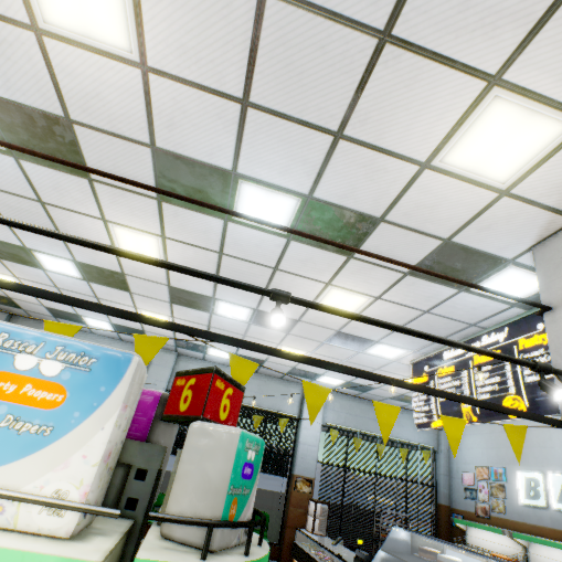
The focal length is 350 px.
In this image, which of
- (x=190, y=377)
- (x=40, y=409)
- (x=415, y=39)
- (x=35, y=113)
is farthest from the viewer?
(x=35, y=113)

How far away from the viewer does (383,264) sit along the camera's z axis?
4972 millimetres

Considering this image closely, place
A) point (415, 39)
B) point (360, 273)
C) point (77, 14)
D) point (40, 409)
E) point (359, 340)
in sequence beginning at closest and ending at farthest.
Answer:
point (40, 409) < point (415, 39) < point (77, 14) < point (360, 273) < point (359, 340)

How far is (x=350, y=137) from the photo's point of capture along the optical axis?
3.30m

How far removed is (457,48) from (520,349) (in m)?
4.55

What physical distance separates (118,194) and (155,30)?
7.79 ft

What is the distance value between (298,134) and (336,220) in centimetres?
127

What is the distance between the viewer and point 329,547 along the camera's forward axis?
10.1m

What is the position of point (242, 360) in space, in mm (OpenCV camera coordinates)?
(-265, 552, 2428)

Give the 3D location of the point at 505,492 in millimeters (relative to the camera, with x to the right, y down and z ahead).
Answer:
(6130, 5802, 9429)

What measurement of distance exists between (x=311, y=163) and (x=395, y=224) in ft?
4.27

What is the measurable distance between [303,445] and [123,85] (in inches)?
418

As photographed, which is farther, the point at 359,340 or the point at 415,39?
the point at 359,340

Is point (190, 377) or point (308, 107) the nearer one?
point (190, 377)

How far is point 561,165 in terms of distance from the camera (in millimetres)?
3138

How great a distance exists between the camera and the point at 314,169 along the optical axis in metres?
3.72

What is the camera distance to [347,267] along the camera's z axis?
5.22 meters

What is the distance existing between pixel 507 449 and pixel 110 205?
11558 mm

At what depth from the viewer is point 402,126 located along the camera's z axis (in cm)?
311

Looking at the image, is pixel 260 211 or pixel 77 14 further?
pixel 260 211

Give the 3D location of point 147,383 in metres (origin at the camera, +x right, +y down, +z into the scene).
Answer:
(-4.07, 3.15, 10.75)

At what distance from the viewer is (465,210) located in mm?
3812

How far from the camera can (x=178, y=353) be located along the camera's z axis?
11.5 meters
